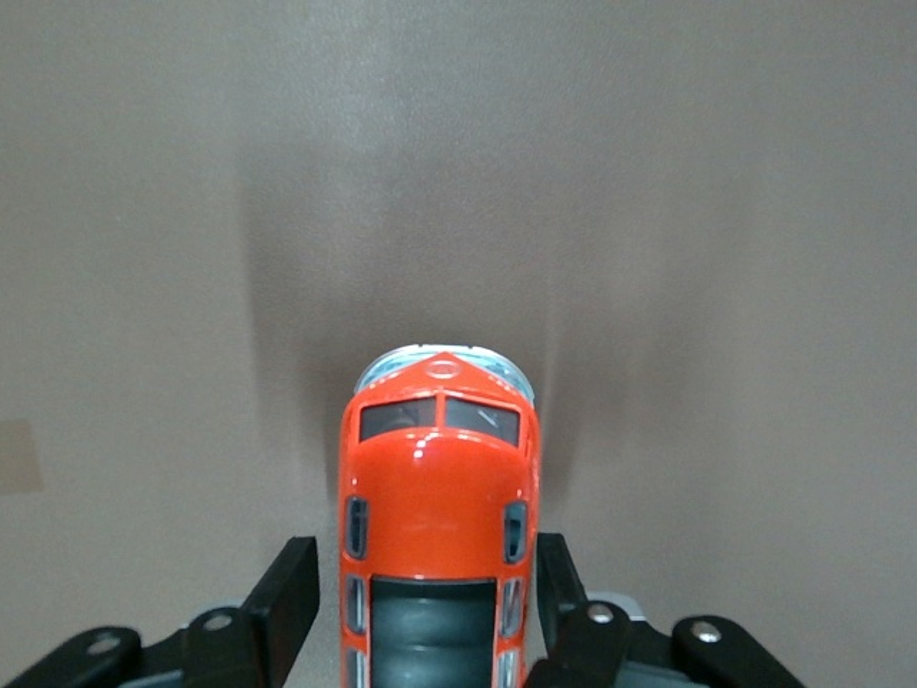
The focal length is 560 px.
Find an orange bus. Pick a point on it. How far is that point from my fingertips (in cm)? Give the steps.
Where the fingertips would meet: pixel (428, 560), depth ~ 16.4 cm
Orange bus: pixel (440, 450), depth ~ 11.5 cm
Ahead = object depth - fingertip depth = 11.5 - 16.4 = -4.9 cm
Right of the fingertips ~ 0.6 cm
Down from the fingertips ~ -4.1 cm
Total distance = sqrt(ahead**2 + right**2 + down**2) = sqrt((-4.9)**2 + 0.6**2 + (-4.1)**2) = 6.4 cm
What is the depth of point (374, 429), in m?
0.120
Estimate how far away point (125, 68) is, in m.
0.153
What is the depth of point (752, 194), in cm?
16.0
